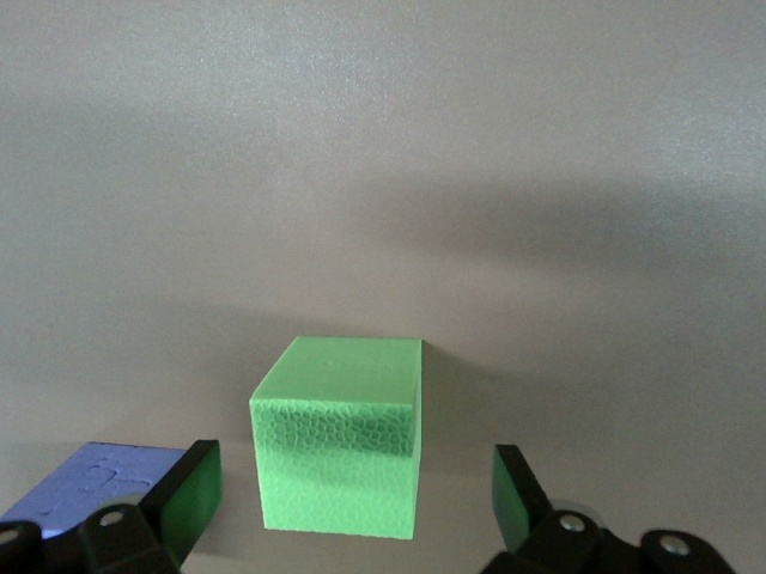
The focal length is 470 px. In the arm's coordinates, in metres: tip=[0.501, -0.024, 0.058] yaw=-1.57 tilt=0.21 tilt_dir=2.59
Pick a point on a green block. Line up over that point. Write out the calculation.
Green block: pixel (336, 405)
Spot straight below the gripper: (359, 459)
Offset right in the image ≈ -0.008 m
Offset up in the image ≈ 0.021 m
Image right, in the arm's axes = (cos(yaw), sin(yaw)) = (cos(-1.57), sin(-1.57)) = (0.001, -1.000)
Image up, in the arm's axes = (-sin(yaw), cos(yaw)) = (1.000, 0.001)
Move = offset right × image right + offset up × image up = -0.008 × (0.001, -1.000) + 0.021 × (1.000, 0.001) = (0.021, 0.008) m
New position = tip + move = (0.501, -0.024) + (0.021, 0.008) = (0.522, -0.016) m
Distance to move = √(0.021² + 0.008²) = 0.022 m
Already lined up (within 0.02 m)? 0.022 ≥ 0.02, so no
